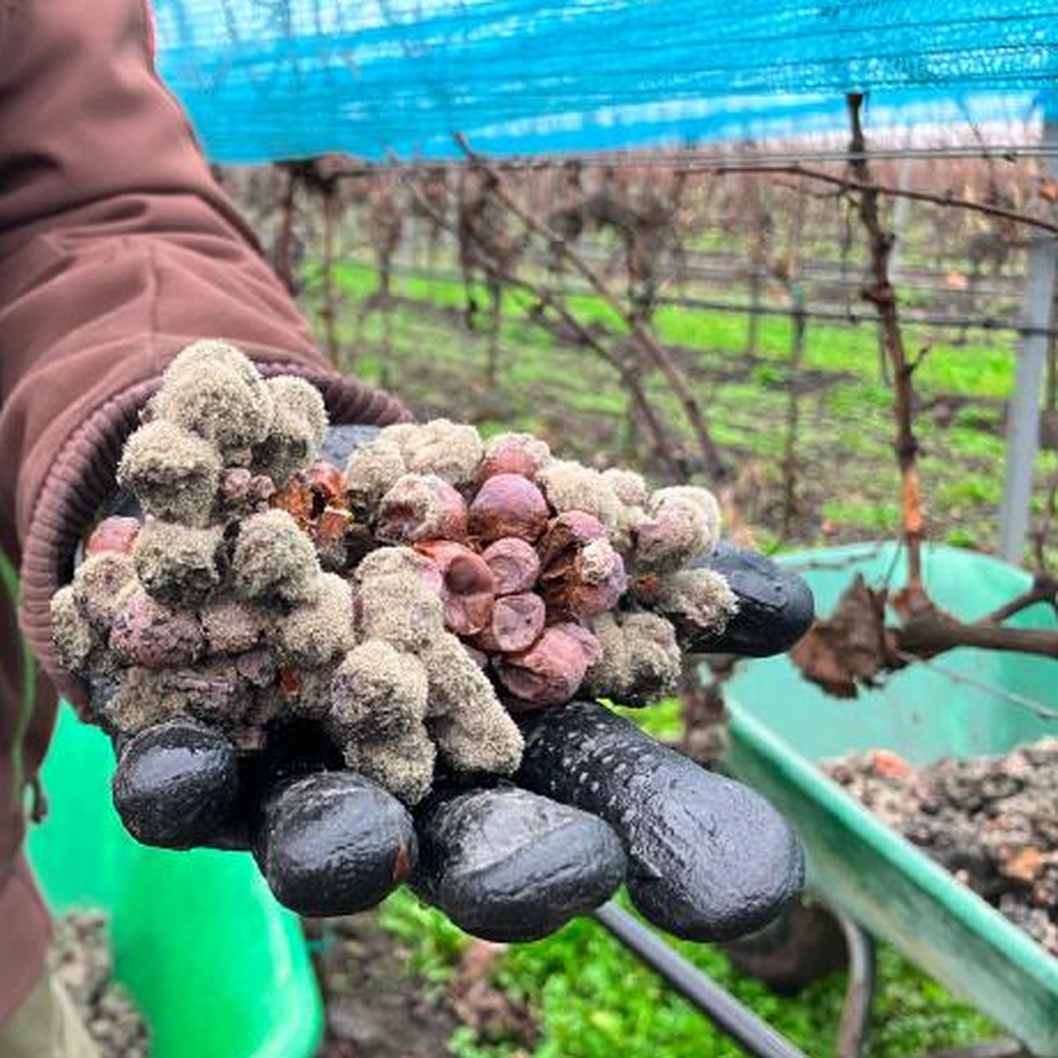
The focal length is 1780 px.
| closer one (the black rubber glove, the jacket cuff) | the black rubber glove |
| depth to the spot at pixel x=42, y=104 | 0.415 metres |
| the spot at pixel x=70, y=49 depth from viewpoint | 0.415 metres |
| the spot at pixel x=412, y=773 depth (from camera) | 0.300 metres |
